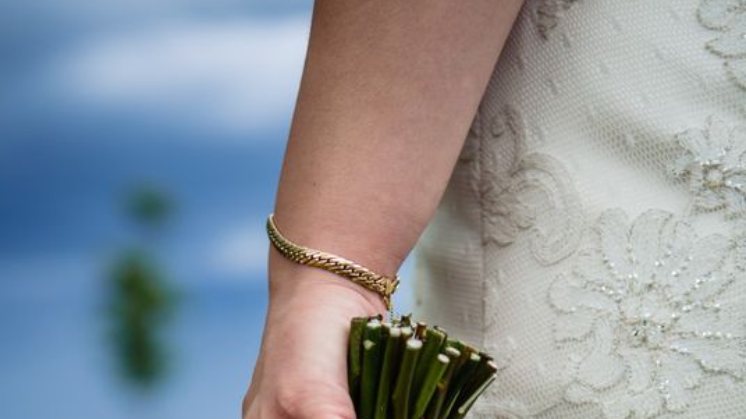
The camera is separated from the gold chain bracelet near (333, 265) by 63.2cm.
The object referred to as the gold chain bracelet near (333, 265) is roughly 6.0cm long.
